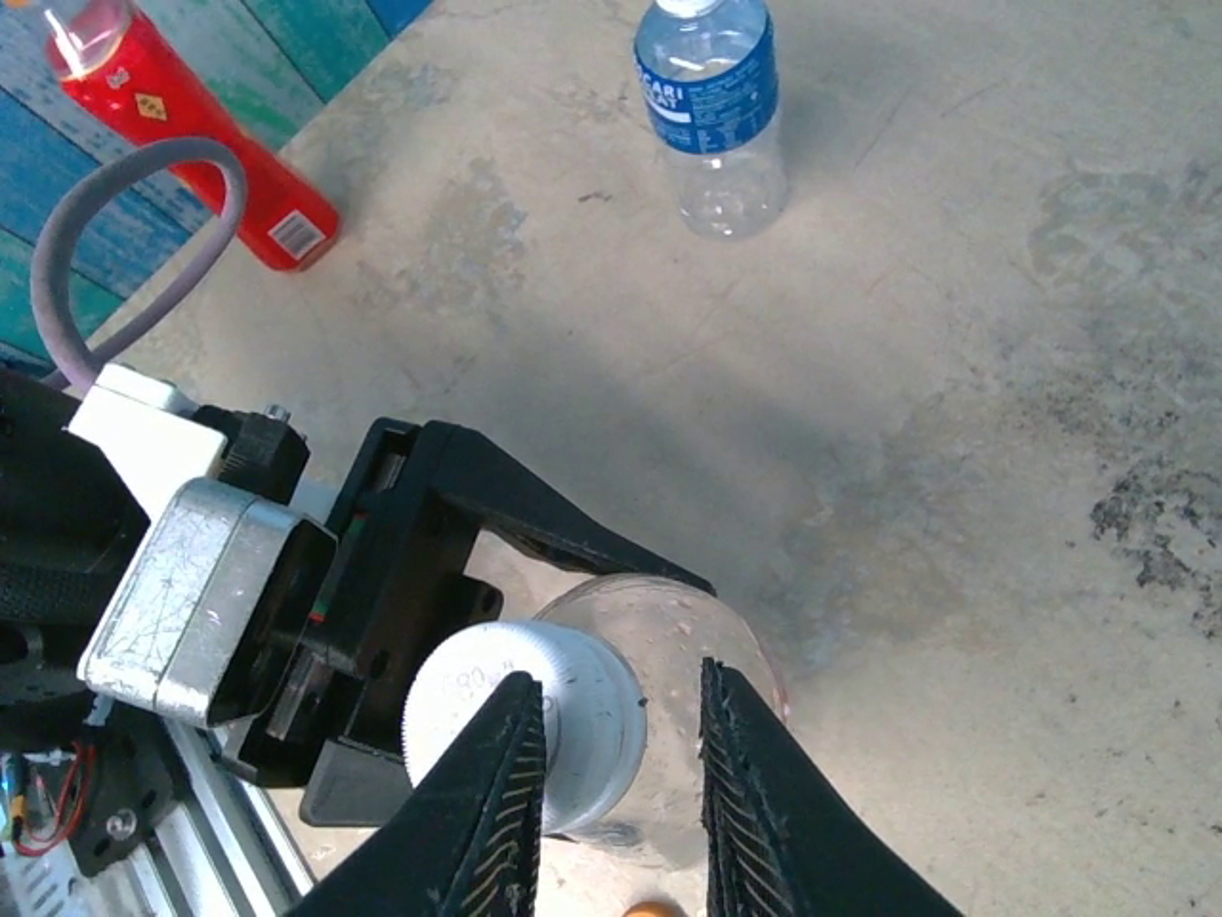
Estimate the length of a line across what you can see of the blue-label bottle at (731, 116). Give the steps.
True span ≈ 6.0 cm
Opposite edges: (651, 123), (777, 112)
Span in the image = √((777 − 651)² + (123 − 112)²) = 126 px
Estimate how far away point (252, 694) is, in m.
0.150
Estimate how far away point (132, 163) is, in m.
0.199
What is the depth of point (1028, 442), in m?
0.345
